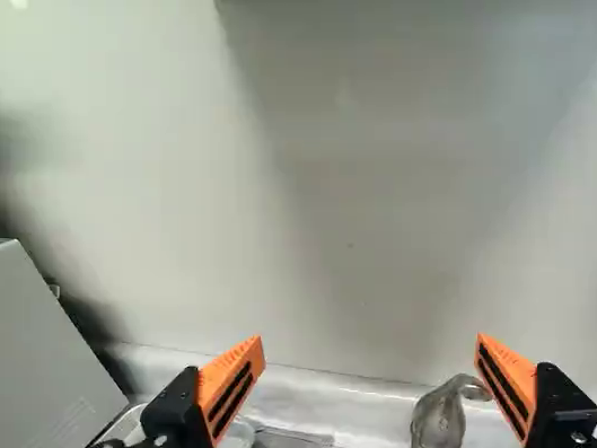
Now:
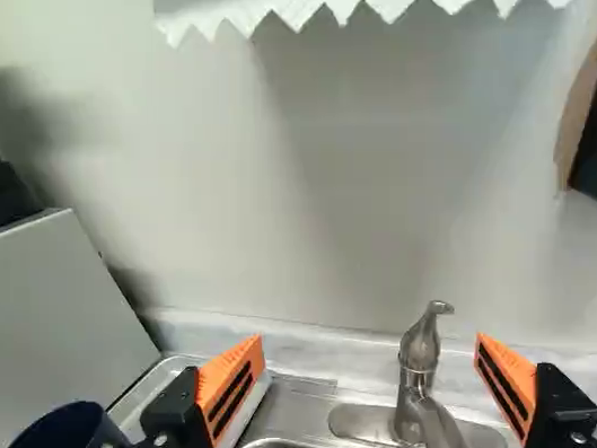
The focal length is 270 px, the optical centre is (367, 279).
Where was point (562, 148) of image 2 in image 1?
out of view
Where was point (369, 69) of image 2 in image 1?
[375, 68]
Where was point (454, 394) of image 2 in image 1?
out of view
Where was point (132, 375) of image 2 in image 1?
[94, 428]
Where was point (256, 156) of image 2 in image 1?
[236, 176]
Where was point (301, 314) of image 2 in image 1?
[292, 357]
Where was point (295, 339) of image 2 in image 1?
[284, 387]
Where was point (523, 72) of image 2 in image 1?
[576, 72]
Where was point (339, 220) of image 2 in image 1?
[336, 253]
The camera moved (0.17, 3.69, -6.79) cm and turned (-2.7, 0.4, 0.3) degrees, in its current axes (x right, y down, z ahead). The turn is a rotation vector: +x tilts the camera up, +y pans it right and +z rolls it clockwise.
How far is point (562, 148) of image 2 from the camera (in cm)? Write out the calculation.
Same point in image 1: out of view, so can't triangulate
Estimated depth ≈ 27.6 cm
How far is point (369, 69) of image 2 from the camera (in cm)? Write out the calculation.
Same point in image 1: (375, 68)
Lens distortion: small
Without the rotation = (375, 68) rotated by (2.7, -0.4, -0.3) degrees = (372, 47)
Parallax in y = 47 - 69 = -22 px
Pixels from centre = 47 - 279 = -232 px
Depth = (focal length × move down - pixels from centre × move ahead) / parallax = (270 × 3.69 - (-232) × (-6.79)) / (-22) = (996.3 - 1575.28) / (-22) = -578.98 / (-22) = 26.3 cm
